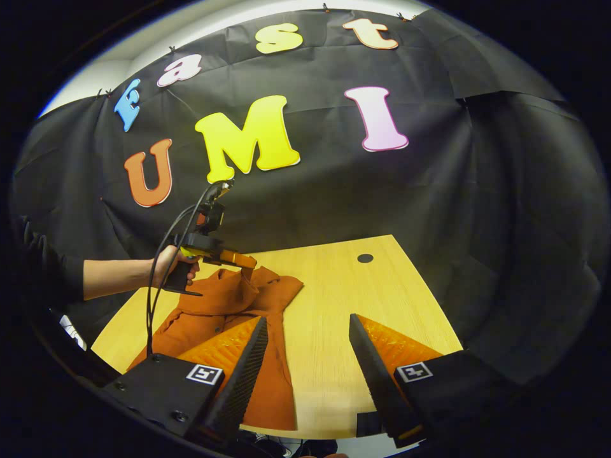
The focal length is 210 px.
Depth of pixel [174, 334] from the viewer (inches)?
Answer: 16.3 inches
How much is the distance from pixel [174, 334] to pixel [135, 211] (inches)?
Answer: 28.6 inches
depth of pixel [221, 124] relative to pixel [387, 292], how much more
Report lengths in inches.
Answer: 5.4 inches
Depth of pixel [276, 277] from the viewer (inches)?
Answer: 24.8 inches
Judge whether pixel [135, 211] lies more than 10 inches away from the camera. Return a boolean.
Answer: true
